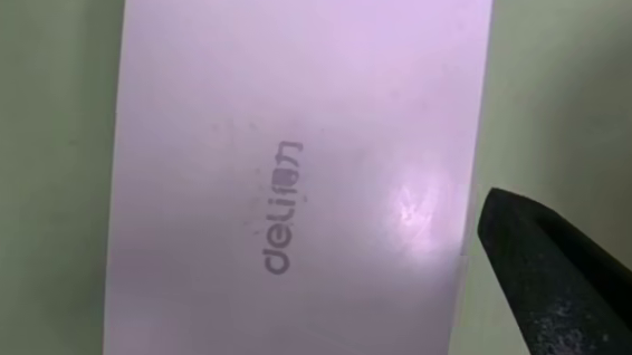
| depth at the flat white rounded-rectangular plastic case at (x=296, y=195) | 11.7 cm |
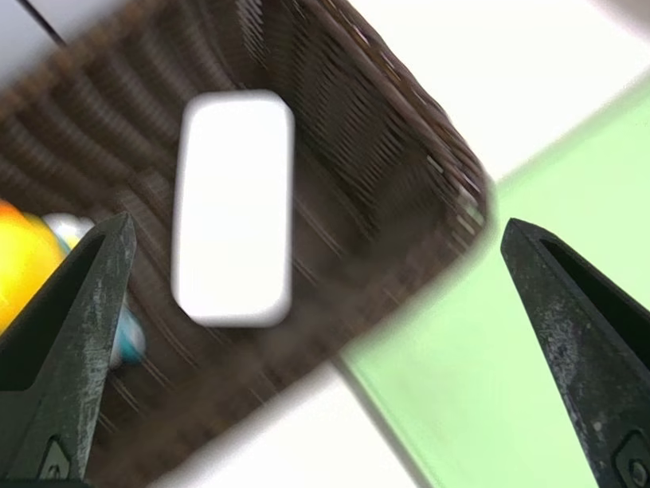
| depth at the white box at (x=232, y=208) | 27.7 cm |
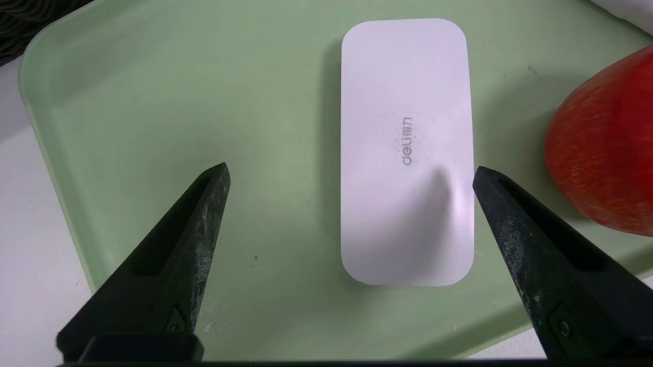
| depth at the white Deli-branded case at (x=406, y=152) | 14.9 cm |
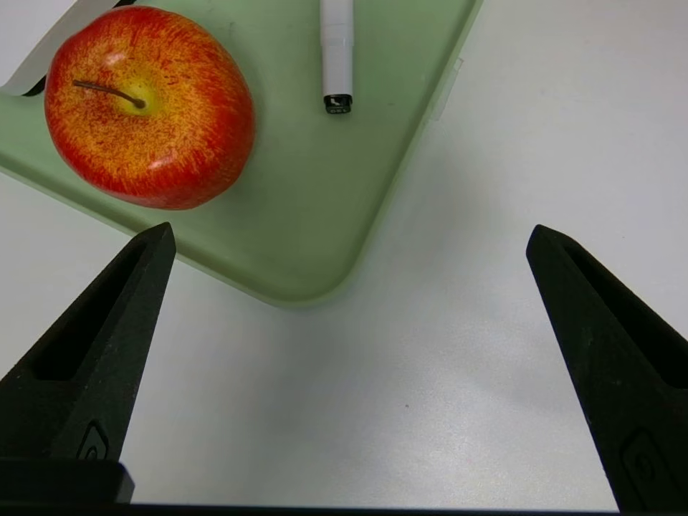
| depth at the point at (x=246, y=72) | 22.7 cm |
